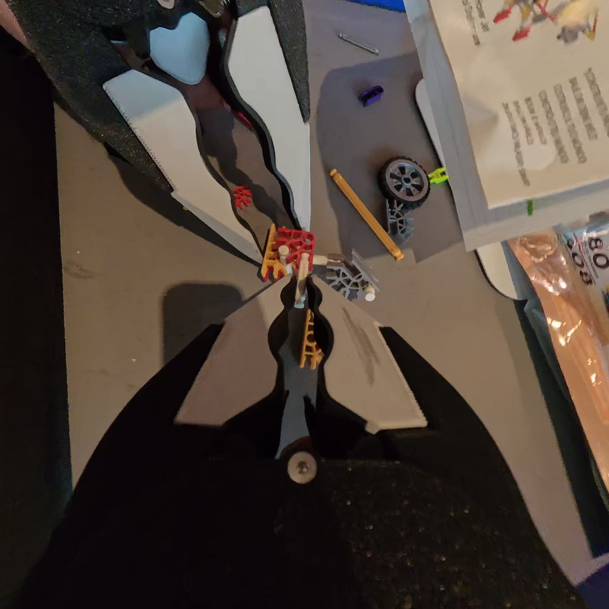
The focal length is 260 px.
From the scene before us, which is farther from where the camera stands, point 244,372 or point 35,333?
point 35,333

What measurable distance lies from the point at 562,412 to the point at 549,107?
0.723 ft

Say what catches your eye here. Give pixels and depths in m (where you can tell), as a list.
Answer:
- loose yellow connector [310,343]
- yellow rod [365,214]: 0.195 m
- white booklet [527,99]: 0.085 m
- grey wheel [407,183]: 0.213 m
- grey table [132,313]: 0.153 m
- lime-green clip [438,174]: 0.218 m

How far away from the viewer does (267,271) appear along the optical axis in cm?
15.9

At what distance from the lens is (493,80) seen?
0.09 meters

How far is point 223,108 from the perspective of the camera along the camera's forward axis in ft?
0.64

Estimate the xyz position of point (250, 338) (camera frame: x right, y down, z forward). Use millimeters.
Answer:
(-19, 12, 89)

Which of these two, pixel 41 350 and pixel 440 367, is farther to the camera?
pixel 440 367

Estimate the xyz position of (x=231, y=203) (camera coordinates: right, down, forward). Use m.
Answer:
(-0.038, -0.052, 0.132)

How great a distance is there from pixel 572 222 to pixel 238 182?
302mm

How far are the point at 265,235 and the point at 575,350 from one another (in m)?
0.24

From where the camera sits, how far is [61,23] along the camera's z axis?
0.271 feet

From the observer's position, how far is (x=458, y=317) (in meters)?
0.20

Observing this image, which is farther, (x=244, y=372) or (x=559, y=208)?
(x=559, y=208)

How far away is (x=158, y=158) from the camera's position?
0.11 m

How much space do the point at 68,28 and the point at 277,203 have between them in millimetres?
121

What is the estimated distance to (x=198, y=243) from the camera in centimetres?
17.0

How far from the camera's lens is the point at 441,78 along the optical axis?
0.522ft
